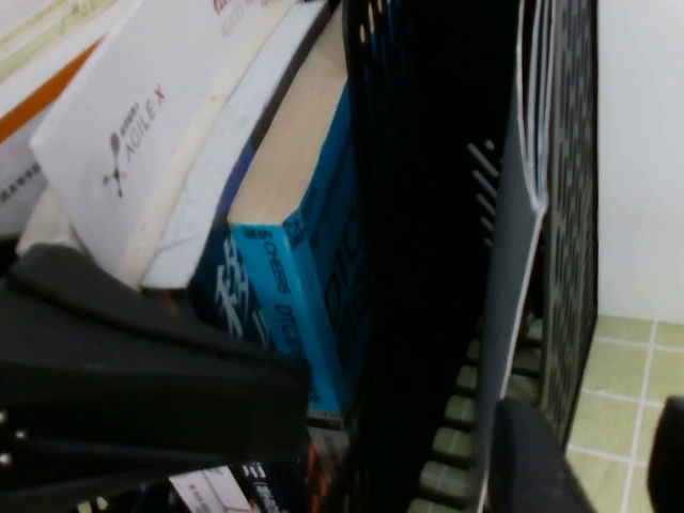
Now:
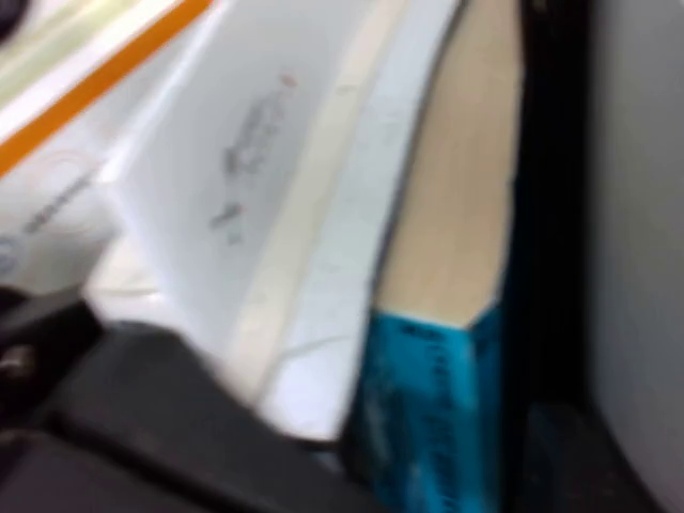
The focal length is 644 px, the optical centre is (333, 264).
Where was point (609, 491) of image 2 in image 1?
on the gripper
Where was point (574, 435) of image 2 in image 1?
on the gripper
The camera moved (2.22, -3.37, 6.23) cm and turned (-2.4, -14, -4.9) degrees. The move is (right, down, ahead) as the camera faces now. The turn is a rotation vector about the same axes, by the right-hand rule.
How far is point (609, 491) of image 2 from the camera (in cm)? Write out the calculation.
Match in image 1: it moves with the camera, so can't triangulate
Depth by eye: about 8.1 cm
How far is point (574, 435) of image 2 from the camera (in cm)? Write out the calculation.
Match in image 1: it moves with the camera, so can't triangulate
Depth by eye: about 9.6 cm
